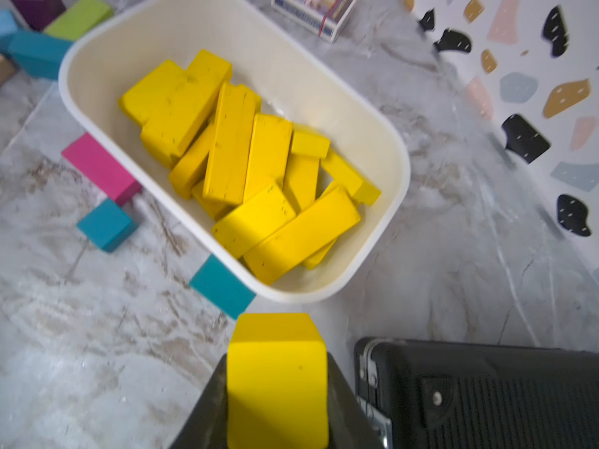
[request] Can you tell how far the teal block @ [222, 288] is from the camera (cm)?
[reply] Roughly 17.9cm.
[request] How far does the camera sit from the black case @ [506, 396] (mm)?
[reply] 170mm.
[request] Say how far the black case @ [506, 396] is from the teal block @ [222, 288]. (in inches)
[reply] My estimate is 7.6in.
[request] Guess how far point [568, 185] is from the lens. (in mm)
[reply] Looks like 316mm.
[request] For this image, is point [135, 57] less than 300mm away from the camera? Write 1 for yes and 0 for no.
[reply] 1
